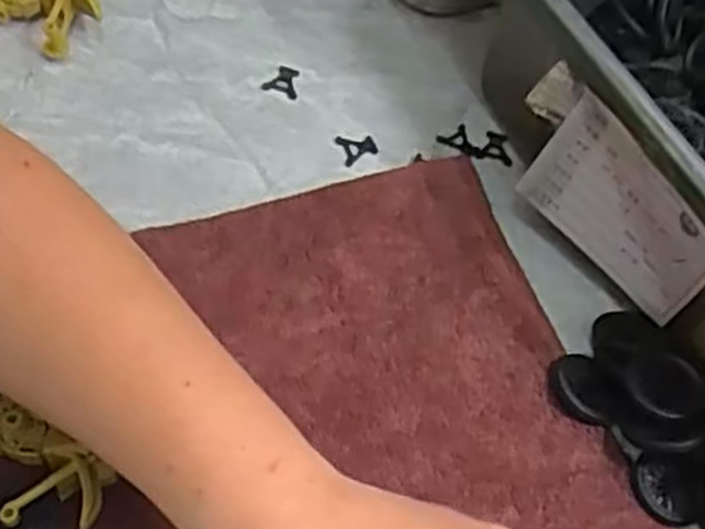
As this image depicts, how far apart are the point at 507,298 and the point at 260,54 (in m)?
0.22

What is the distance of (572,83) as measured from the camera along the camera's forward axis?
445mm

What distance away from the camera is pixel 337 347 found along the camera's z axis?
426 mm

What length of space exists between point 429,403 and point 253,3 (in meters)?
0.30

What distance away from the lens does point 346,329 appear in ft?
1.42

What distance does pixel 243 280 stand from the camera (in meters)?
0.44

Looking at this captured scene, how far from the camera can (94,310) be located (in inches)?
11.55

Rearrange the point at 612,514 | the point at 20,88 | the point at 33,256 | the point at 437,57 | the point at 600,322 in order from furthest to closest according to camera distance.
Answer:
1. the point at 437,57
2. the point at 20,88
3. the point at 600,322
4. the point at 612,514
5. the point at 33,256

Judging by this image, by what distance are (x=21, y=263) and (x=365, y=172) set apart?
241 millimetres

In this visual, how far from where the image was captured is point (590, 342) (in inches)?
17.89

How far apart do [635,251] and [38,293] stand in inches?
11.49

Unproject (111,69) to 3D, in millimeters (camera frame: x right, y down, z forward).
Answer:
(-141, -112, 522)

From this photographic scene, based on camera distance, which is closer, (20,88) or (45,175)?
(45,175)

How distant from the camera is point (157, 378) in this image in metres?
0.29

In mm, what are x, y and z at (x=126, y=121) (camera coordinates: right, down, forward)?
(-128, -79, 500)

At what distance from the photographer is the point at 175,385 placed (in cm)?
28.7

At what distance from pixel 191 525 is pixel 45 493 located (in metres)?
0.10

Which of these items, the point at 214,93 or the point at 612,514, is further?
the point at 214,93

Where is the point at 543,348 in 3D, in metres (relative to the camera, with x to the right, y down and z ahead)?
(0.097, 0.044, 0.443)

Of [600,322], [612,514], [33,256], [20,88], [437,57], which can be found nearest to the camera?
[33,256]

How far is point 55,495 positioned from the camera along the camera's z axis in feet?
1.16

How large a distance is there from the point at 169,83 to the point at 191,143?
0.05 metres
